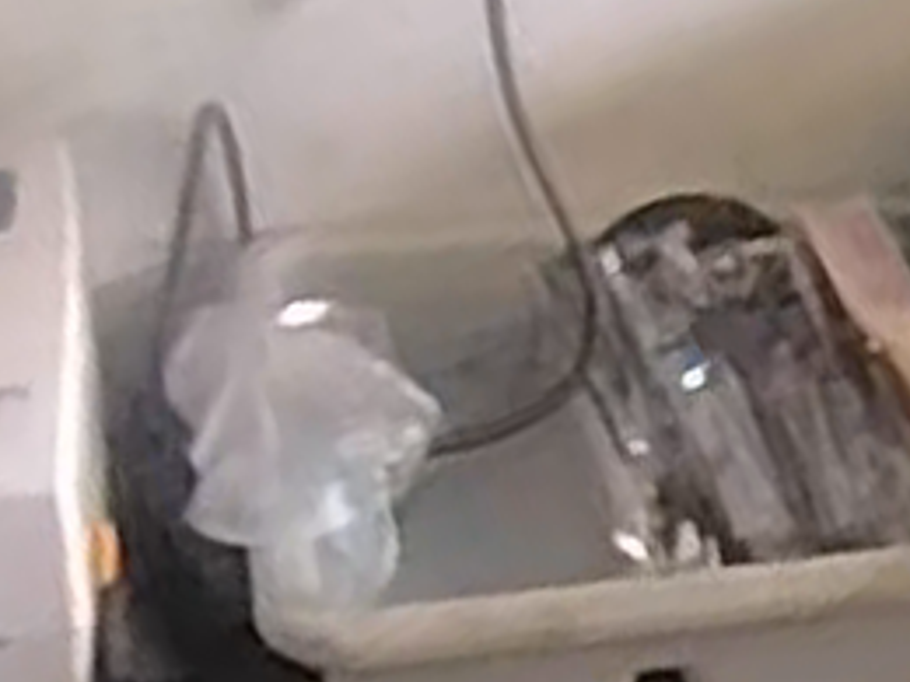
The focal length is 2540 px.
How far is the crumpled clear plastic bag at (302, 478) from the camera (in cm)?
88.3
